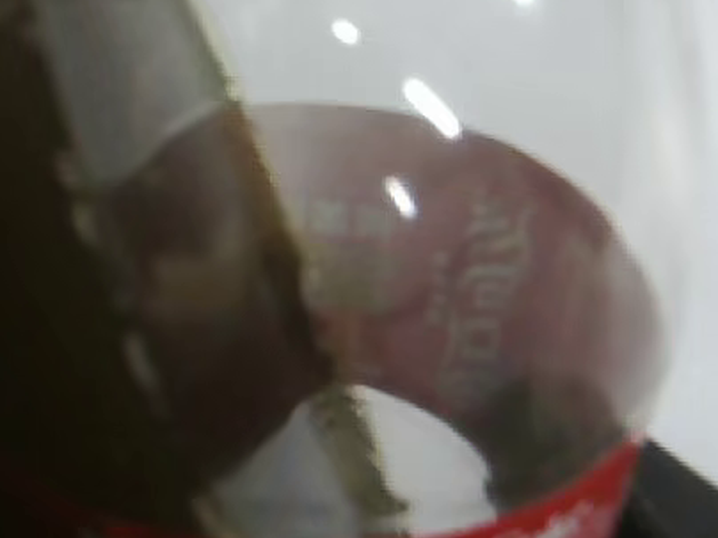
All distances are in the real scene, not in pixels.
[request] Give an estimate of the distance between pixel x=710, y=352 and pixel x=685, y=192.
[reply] 8.0 centimetres
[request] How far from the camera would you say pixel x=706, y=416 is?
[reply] 44.3 centimetres
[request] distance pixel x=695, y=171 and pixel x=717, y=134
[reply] 2.2 centimetres
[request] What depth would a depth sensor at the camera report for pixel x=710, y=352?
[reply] 44.5 centimetres
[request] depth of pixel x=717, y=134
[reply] 45.2 centimetres
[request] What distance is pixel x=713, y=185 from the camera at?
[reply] 45.0 centimetres
